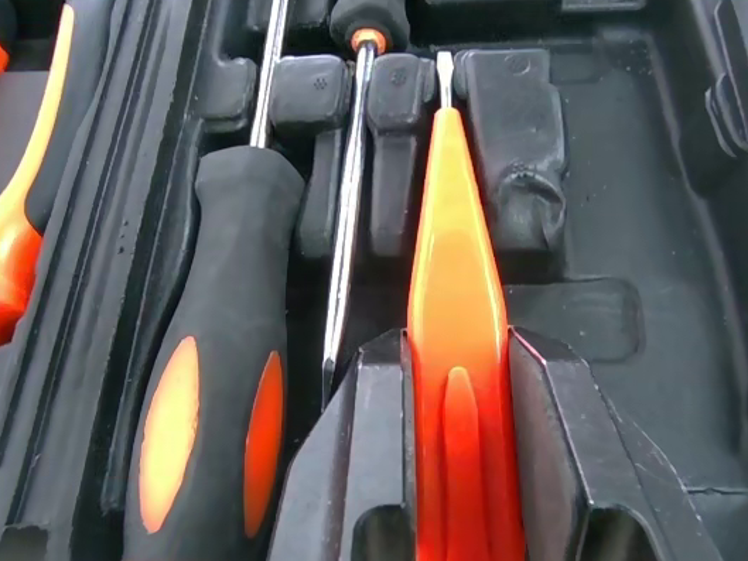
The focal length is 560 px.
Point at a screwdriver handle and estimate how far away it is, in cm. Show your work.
Pixel: (207, 431)
Opposite edges: (154, 371), (284, 392)
Apparent size = sqrt((284 - 154)^2 + (392 - 371)^2) = 132 px
True size: about 2.3 cm
Depth = focal length * true size / apparent size = 560 * 2.3 / 132 = 9.8 cm
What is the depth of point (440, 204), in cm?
10.7
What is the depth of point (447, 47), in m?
0.149
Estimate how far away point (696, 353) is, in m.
0.112
